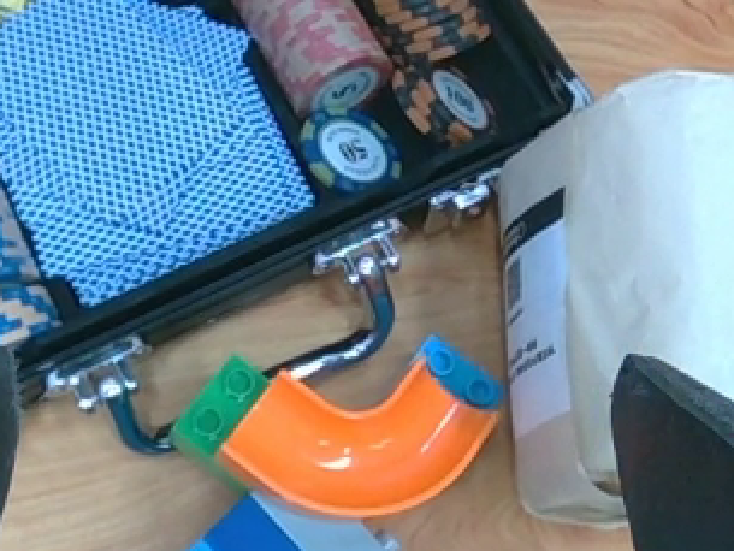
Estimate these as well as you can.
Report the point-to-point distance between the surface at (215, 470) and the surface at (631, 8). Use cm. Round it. 26 centimeters.
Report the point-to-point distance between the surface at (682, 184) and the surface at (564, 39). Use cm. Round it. 16 centimeters.
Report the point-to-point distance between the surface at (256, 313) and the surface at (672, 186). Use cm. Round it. 16 centimeters.
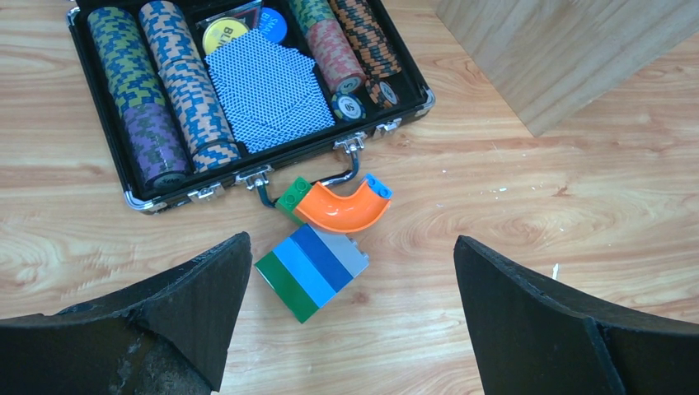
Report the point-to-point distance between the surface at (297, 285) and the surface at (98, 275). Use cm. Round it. 17 centimeters.
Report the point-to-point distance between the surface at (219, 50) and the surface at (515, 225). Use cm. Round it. 35 centimeters.
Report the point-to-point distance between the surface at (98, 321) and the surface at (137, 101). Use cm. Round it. 30 centimeters.
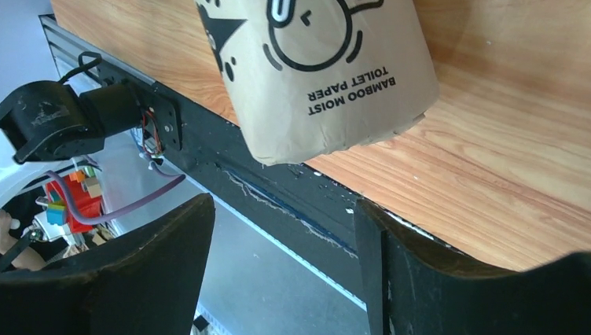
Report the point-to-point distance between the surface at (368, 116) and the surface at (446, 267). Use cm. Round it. 9 centimeters.
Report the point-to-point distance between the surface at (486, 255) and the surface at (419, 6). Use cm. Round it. 17 centimeters.
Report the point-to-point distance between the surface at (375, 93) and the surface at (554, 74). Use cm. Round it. 10 centimeters.
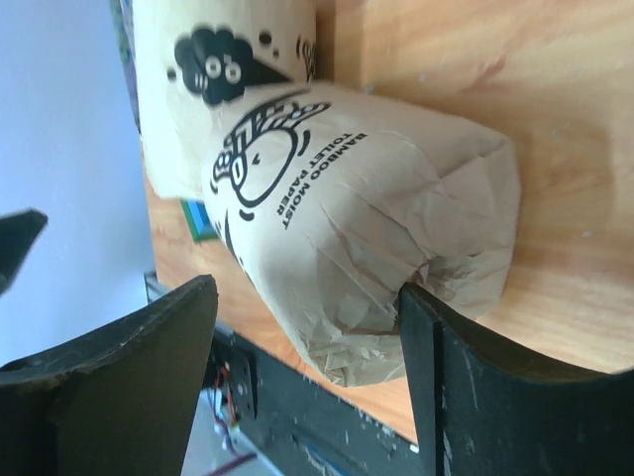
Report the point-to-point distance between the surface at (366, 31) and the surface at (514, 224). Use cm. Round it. 14 centimeters.
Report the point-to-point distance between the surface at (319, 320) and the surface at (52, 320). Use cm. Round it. 68 centimeters.
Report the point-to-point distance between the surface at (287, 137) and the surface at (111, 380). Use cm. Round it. 11 centimeters.
